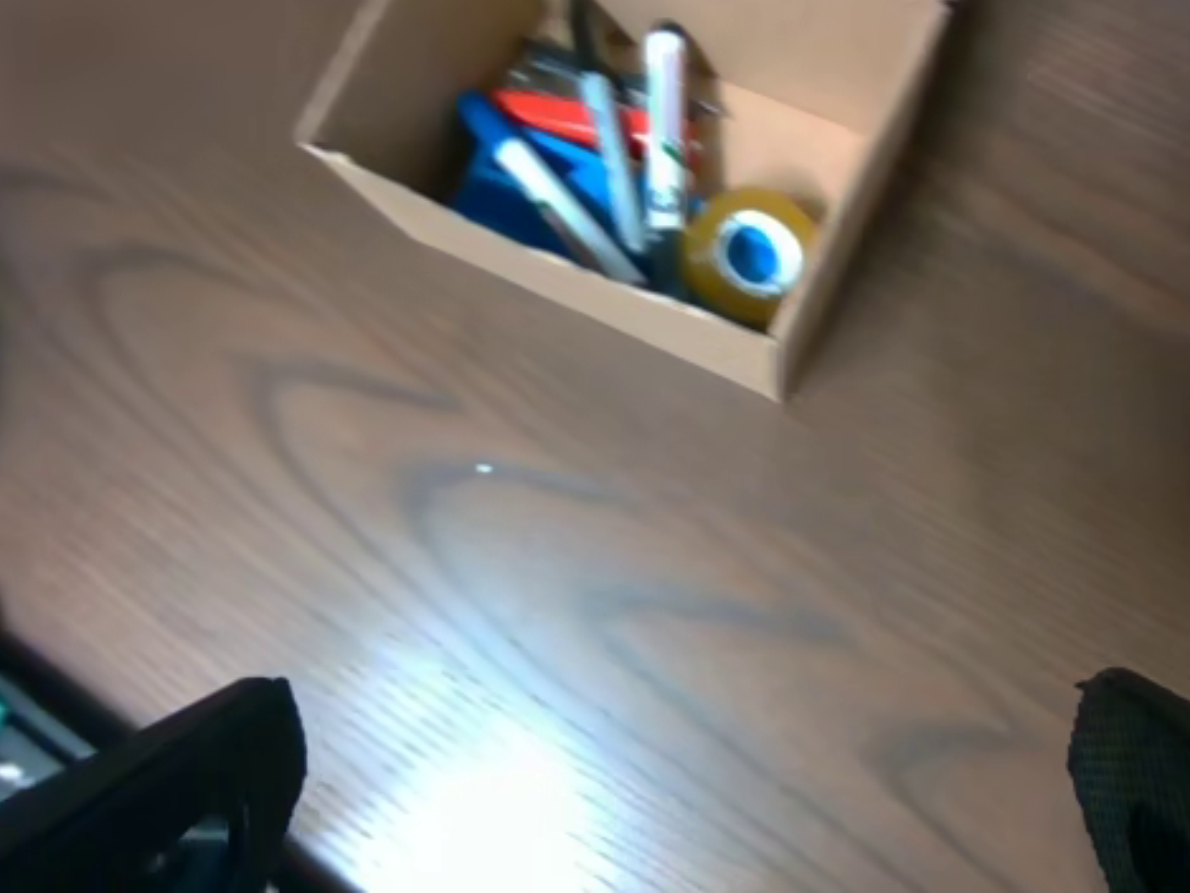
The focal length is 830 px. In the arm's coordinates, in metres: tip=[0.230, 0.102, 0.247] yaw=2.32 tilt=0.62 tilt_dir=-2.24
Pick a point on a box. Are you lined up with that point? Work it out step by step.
Box: at (818, 46)
Spot straight below the gripper: (743, 626)
Offset right in the picture: about 0.033 m
Offset up in the picture: about 0.231 m
Picture right, in the arm's axes = (cos(yaw), sin(yaw)) = (cos(2.32), sin(2.32)) = (-0.681, 0.732)
Picture up, in the arm's axes = (-sin(yaw), cos(yaw)) = (-0.732, -0.681)
Move = offset right * picture right + offset up * picture up = 0.033 * (-0.681, 0.732) + 0.231 * (-0.732, -0.681) = (-0.192, -0.133) m
New position = tip + move = (0.230, 0.102) + (-0.192, -0.133) = (0.038, -0.031) m
Distance to move = sqrt((-0.192)^2 + (-0.133)^2) = 0.234 m
Lined up (within 0.02 m)? 0.234 >= 0.02, so no
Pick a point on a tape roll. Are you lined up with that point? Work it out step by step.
Tape roll: at (749, 237)
Spot straight below the gripper: (743, 626)
Offset right in the picture: about 0.005 m
Offset up in the picture: about 0.158 m
Picture right, in the arm's axes = (cos(yaw), sin(yaw)) = (cos(2.32), sin(2.32)) = (-0.681, 0.732)
Picture up, in the arm's axes = (-sin(yaw), cos(yaw)) = (-0.732, -0.681)
Move = offset right * picture right + offset up * picture up = 0.005 * (-0.681, 0.732) + 0.158 * (-0.732, -0.681) = (-0.119, -0.104) m
New position = tip + move = (0.230, 0.102) + (-0.119, -0.104) = (0.111, -0.002) m
Distance to move = sqrt((-0.119)^2 + (-0.104)^2) = 0.158 m
Lined up (within 0.02 m)? 0.158 >= 0.02, so no
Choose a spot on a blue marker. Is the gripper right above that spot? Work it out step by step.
Blue marker: at (496, 133)
Spot straight below the gripper: (743, 626)
Offset right in the picture: about -0.104 m
Offset up in the picture: about 0.209 m
Picture right, in the arm's axes = (cos(yaw), sin(yaw)) = (cos(2.32), sin(2.32)) = (-0.681, 0.732)
Picture up, in the arm's axes = (-sin(yaw), cos(yaw)) = (-0.732, -0.681)
Move = offset right * picture right + offset up * picture up = -0.104 * (-0.681, 0.732) + 0.209 * (-0.732, -0.681) = (-0.082, -0.218) m
New position = tip + move = (0.230, 0.102) + (-0.082, -0.218) = (0.148, -0.116) m
Distance to move = sqrt((-0.082)^2 + (-0.218)^2) = 0.233 m
Lined up (within 0.02 m)? 0.233 >= 0.02, so no
